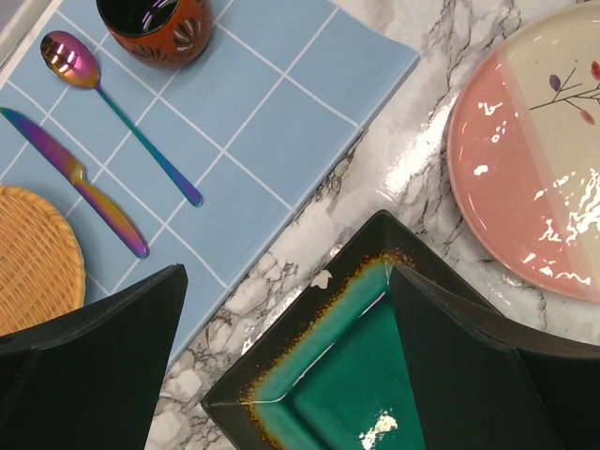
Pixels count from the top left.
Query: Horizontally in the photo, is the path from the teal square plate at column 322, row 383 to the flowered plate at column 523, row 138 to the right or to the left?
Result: Right
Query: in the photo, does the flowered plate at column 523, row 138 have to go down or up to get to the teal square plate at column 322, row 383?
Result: Down
